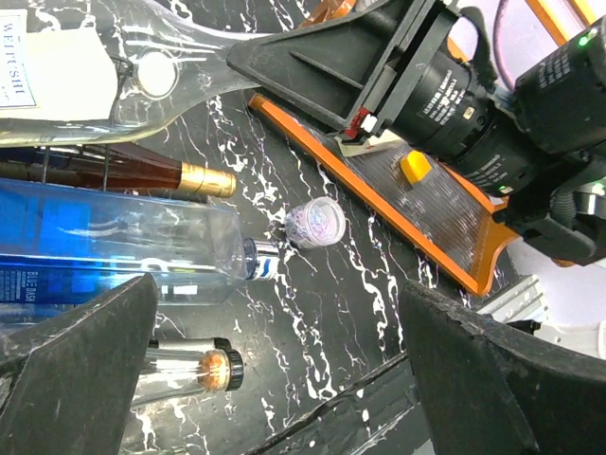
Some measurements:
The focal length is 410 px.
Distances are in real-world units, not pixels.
> Please determine how far apart pixel (33, 276) and pixel (562, 175) are. Answer in a sentence.
The vector from pixel (33, 276) to pixel (562, 175) has a length of 0.325 m.
> How far does pixel (562, 175) lie from the point of view of this shot? Answer in a sentence.
Pixel (562, 175) is at a depth of 0.265 m.
> Quick one: depth of pixel (33, 276)? Answer in a sentence.
Pixel (33, 276) is at a depth of 0.223 m.
> Looking at this photo, what's the depth of pixel (329, 77)? Answer in a sentence.
The distance from the camera to pixel (329, 77) is 0.239 m.
> What's the distance to pixel (267, 164) from the camera position? Answer in a sentence.
The distance between the lens and pixel (267, 164) is 0.537 m.
> Which is nearer to us in this shot, pixel (31, 397) or pixel (397, 279)? Answer in a sentence.
In the comparison between pixel (31, 397) and pixel (397, 279), the closer to the camera is pixel (31, 397).
